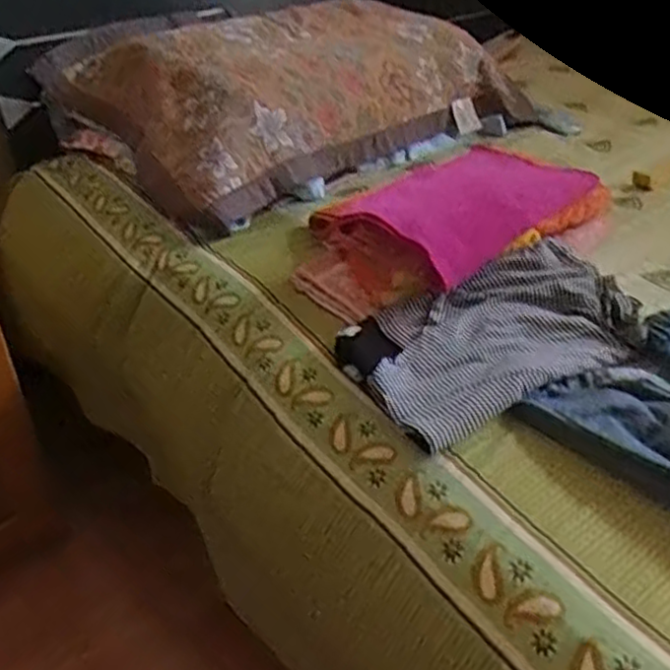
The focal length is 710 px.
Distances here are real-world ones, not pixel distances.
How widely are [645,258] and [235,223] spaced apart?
51.9cm

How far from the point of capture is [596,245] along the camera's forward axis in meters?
0.89

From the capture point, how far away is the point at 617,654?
500 millimetres

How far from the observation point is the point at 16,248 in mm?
1036

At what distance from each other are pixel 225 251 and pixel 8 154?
0.46 m

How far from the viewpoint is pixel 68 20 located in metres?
1.17

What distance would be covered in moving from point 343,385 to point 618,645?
0.33 meters

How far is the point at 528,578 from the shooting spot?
54.9cm

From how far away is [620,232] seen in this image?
3.024ft

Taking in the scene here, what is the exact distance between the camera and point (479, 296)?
77.4cm

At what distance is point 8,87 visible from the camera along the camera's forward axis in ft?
3.45

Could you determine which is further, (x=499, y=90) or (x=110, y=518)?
(x=499, y=90)

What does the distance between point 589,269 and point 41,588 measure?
86.2 cm

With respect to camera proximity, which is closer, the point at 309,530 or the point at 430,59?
the point at 309,530

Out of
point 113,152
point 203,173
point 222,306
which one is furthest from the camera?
point 113,152

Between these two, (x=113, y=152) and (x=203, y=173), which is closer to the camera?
(x=203, y=173)

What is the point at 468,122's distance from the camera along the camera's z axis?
3.875 feet

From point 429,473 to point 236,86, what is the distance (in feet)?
1.98

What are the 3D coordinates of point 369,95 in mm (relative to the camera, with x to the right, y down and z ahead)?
(52, -357, 1053)

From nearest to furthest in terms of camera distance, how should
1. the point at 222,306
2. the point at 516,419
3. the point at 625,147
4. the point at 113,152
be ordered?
the point at 516,419, the point at 222,306, the point at 113,152, the point at 625,147

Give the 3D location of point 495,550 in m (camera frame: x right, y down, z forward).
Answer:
(0.129, 0.173, 0.570)

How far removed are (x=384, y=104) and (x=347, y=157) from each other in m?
0.10

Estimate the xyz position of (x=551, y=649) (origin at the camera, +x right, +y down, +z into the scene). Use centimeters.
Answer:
(15.8, 22.9, 51.7)
